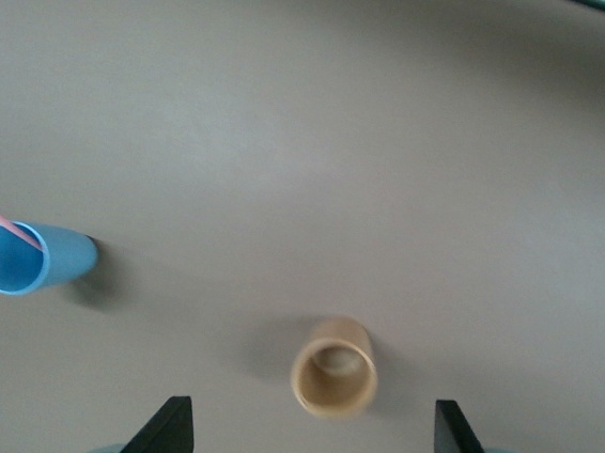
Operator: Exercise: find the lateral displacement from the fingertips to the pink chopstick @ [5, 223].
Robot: Roughly 337mm left.
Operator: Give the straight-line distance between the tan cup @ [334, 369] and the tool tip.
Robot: It measures 362mm.
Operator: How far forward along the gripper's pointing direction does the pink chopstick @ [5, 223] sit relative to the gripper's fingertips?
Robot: 273mm from the fingertips.
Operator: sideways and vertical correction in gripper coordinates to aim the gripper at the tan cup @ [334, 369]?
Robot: You'd move 1mm right and 119mm down.
